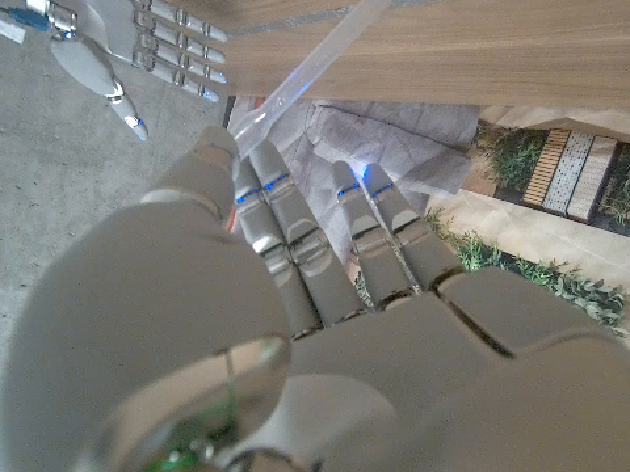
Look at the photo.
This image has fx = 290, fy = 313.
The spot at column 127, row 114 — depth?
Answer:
About 40.7 cm
